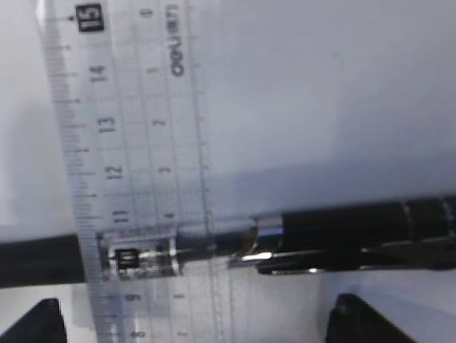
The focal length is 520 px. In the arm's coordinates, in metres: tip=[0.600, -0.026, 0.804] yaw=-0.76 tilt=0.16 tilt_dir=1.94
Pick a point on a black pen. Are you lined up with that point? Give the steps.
Black pen: at (206, 246)
Where the gripper would land: (193, 311)
Offset right in the image ~ 0.003 m
Offset up in the image ~ 0.017 m
Image right, in the arm's axes = (cos(yaw), sin(yaw)) = (cos(-0.76), sin(-0.76)) = (0.725, -0.689)
Image up, in the arm's axes = (-sin(yaw), cos(yaw)) = (0.689, 0.725)
Move = offset right * image right + offset up * image up = 0.003 * (0.725, -0.689) + 0.017 * (0.689, 0.725) = (0.014, 0.010) m
New position = tip + move = (0.600, -0.026) + (0.014, 0.010) = (0.614, -0.016) m
Distance to move = sqrt(0.014**2 + 0.010**2) = 0.017 m
Lined up (within 0.02 m)? 0.017 < 0.02, so yes
